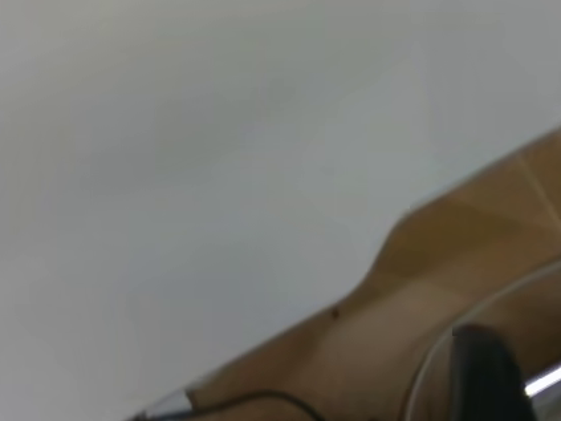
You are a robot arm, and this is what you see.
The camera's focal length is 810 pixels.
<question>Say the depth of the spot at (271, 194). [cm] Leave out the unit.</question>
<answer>44.7</answer>
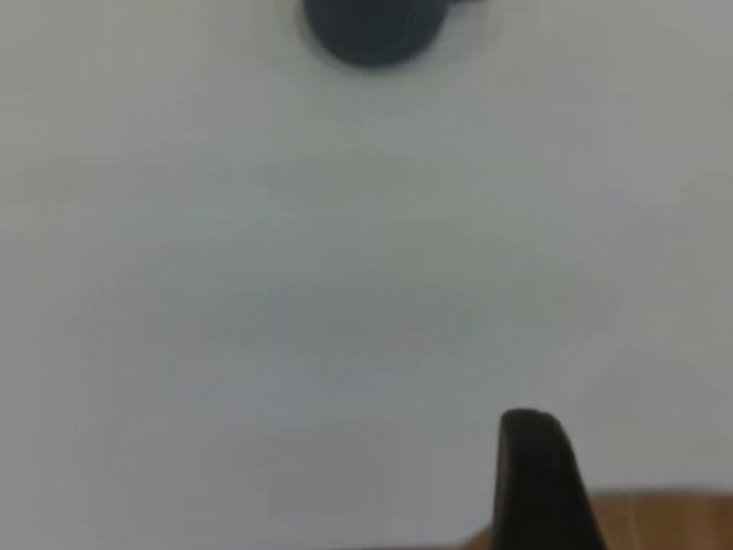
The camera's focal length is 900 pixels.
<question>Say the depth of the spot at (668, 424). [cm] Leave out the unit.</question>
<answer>48.3</answer>
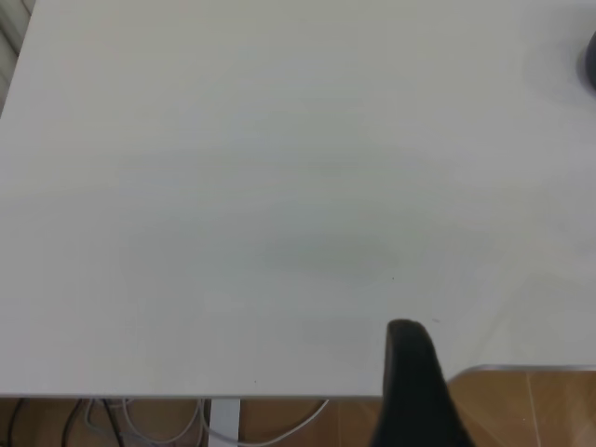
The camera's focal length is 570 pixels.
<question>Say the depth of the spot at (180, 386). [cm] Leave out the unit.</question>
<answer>45.4</answer>
